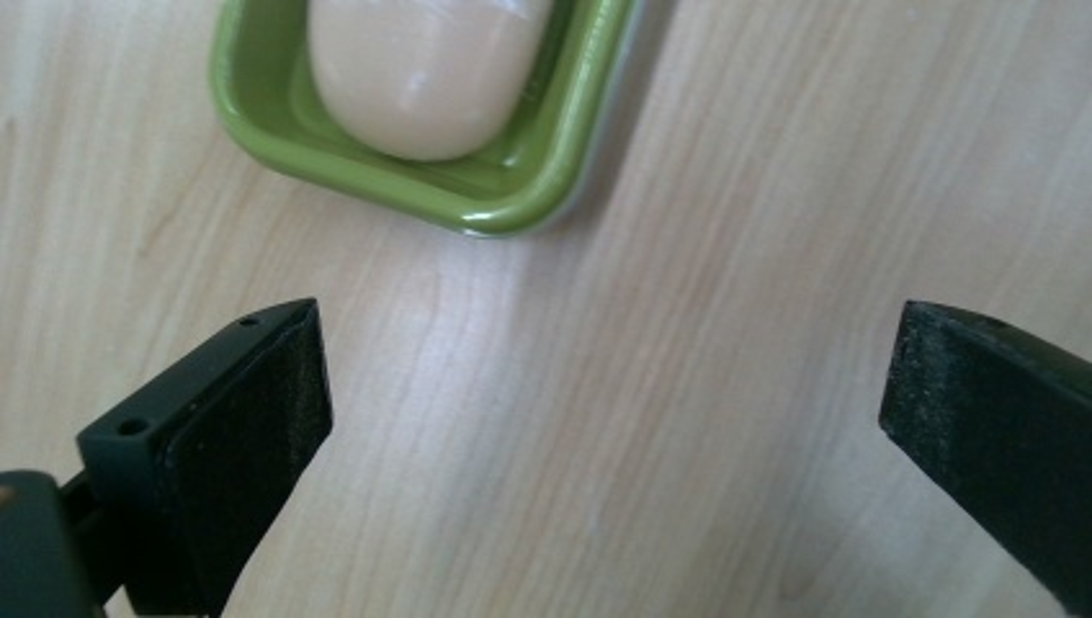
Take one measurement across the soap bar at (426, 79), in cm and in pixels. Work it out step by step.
Physical size: about 5.1 cm
Edge pixels: (315, 79), (526, 79)
Apparent size = 526 - 315 = 211 px
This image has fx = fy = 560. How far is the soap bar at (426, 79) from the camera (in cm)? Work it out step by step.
Depth = focal length * physical size / apparent size = 560 * 5.1 / 211 = 13.5 cm
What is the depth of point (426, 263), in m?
0.166
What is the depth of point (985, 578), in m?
0.152
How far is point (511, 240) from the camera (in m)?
0.161
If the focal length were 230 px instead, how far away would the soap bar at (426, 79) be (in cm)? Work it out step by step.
Depth = focal length * physical size / apparent size = 230 * 5.1 / 211 = 5.6 cm
